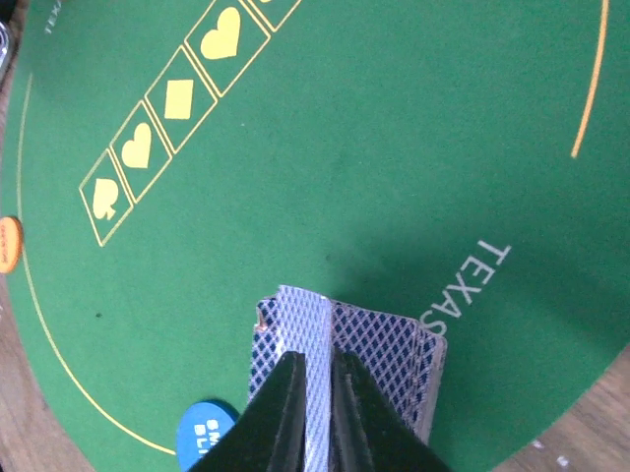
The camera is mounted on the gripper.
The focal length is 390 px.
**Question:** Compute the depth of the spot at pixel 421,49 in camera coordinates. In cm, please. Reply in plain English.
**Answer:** Looks like 15.8 cm.

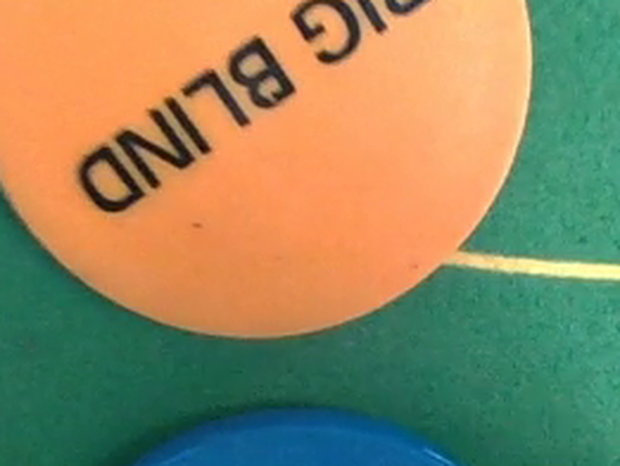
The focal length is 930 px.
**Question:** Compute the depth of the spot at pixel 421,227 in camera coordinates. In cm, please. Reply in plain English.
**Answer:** Looks like 8.6 cm.

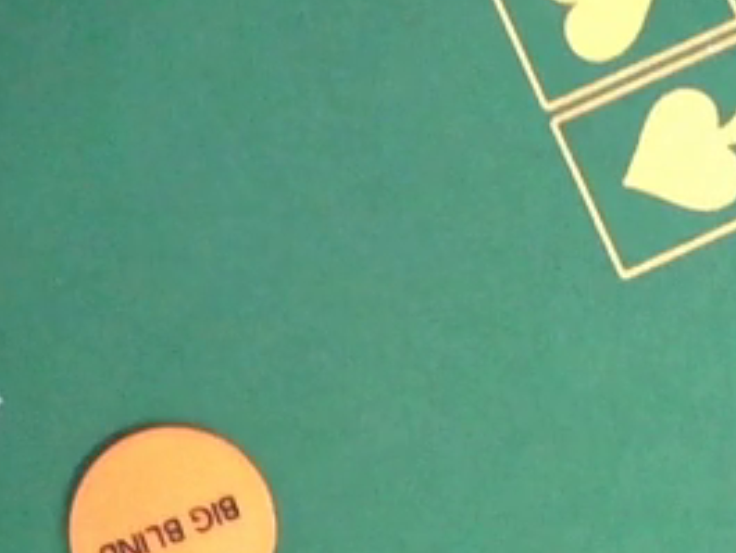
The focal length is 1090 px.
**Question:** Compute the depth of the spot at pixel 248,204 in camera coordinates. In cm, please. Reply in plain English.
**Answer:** Looks like 26.4 cm.

